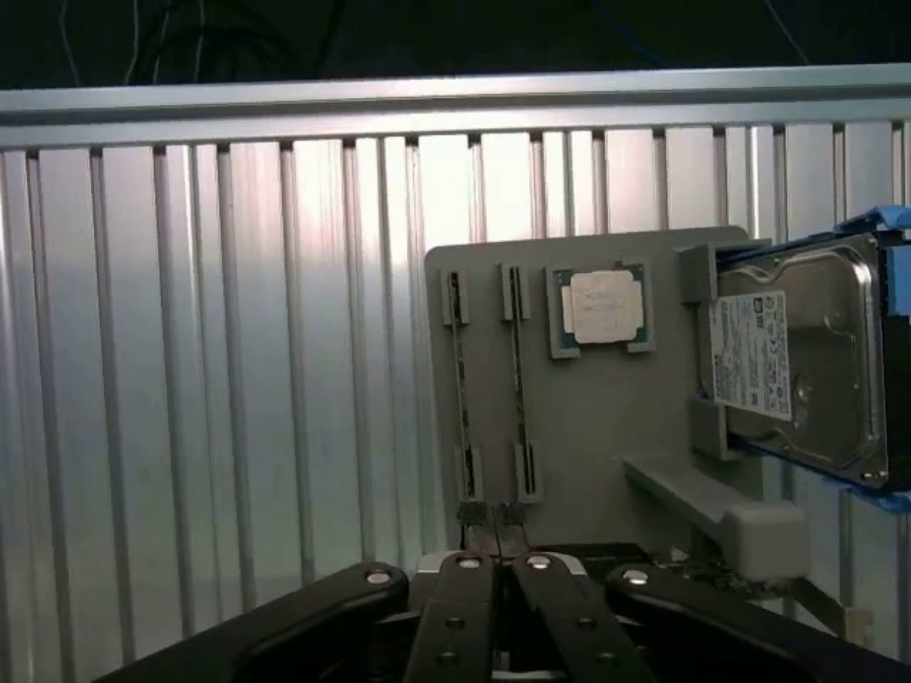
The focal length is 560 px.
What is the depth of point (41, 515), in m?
0.357
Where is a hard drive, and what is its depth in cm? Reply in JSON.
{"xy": [807, 362], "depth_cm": 24.7}
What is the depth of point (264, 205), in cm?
35.7
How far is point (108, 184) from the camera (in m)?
0.354
